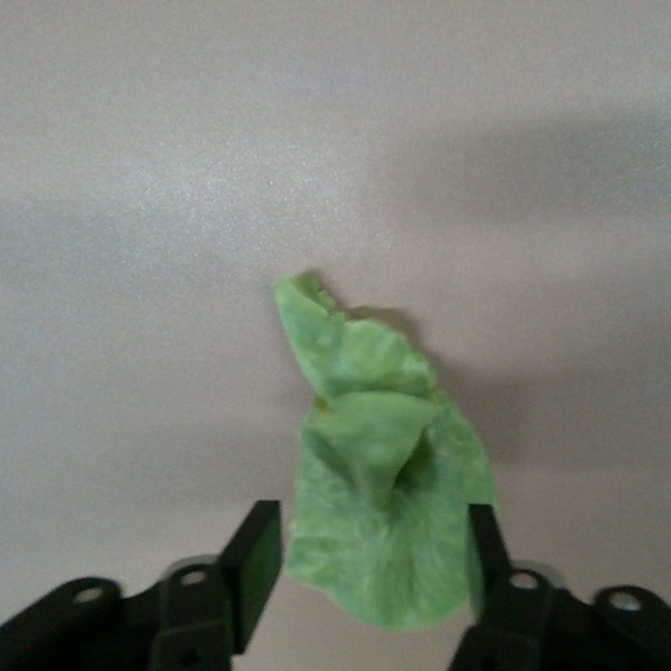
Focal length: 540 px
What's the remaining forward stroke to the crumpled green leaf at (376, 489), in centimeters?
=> 1.7 cm
